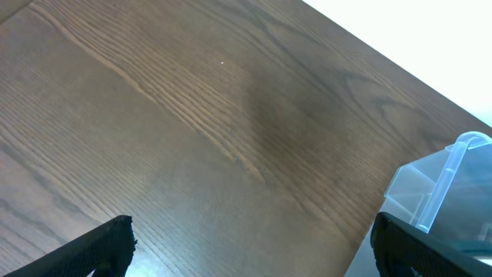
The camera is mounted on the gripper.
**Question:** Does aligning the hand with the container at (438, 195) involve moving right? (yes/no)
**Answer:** yes

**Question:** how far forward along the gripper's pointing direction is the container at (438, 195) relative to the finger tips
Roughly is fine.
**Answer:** 16 centimetres

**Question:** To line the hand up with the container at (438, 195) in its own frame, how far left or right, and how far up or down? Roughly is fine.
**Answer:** right 22 centimetres, down 11 centimetres

